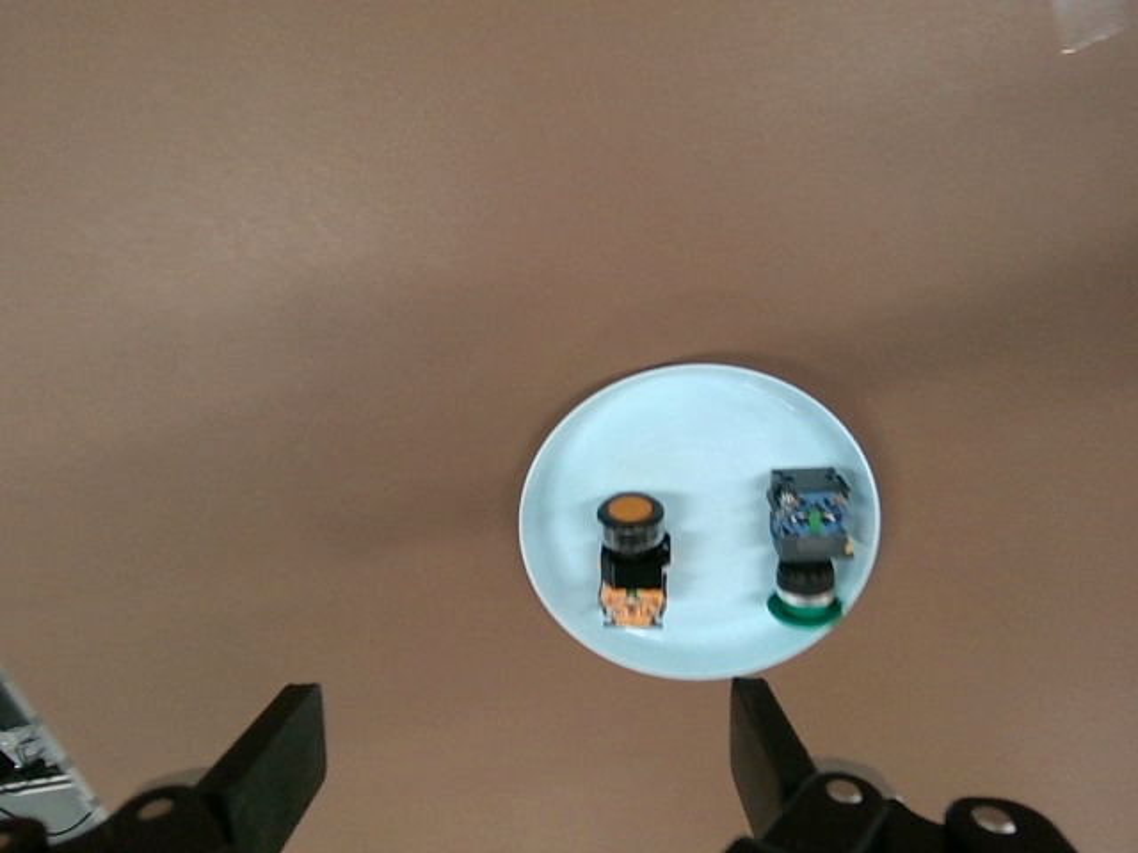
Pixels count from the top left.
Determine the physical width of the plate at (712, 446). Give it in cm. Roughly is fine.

Approximately 18 cm.

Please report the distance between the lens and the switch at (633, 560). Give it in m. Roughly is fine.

Approximately 0.35 m.

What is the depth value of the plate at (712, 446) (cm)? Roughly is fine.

Approximately 35 cm.

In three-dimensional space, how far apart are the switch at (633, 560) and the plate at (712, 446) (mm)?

Approximately 70 mm.

